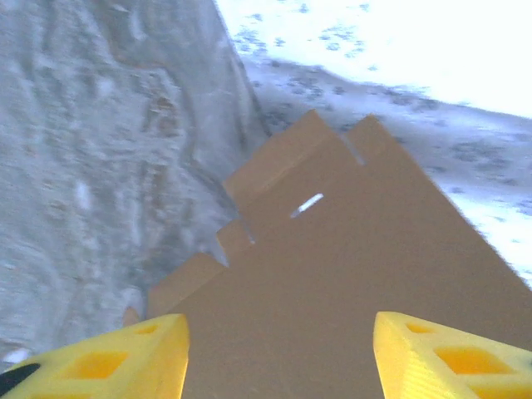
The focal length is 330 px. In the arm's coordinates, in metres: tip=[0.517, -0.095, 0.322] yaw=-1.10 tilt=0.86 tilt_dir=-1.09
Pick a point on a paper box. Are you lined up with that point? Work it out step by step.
Paper box: pixel (349, 275)
Where the gripper would land if lowered vertically: (4, 143)
Gap right in the image ≈ 0.174 m
Gap up in the image ≈ -0.117 m
Image right, in the arm's axes = (cos(yaw), sin(yaw)) = (cos(-1.10), sin(-1.10)) = (0.454, -0.891)
Image up, in the arm's axes = (-sin(yaw), cos(yaw)) = (0.891, 0.454)
Move = gap right · image right + gap up · image up = 0.174 · (0.454, -0.891) + (-0.117) · (0.891, 0.454) = (-0.025, -0.208) m
Goal = tip + move = (0.517, -0.095) + (-0.025, -0.208) = (0.492, -0.303) m
Distance to move = √((-0.025)² + (-0.208)²) = 0.209 m
Lined up (within 0.02 m)? 0.209 ≥ 0.02, so no
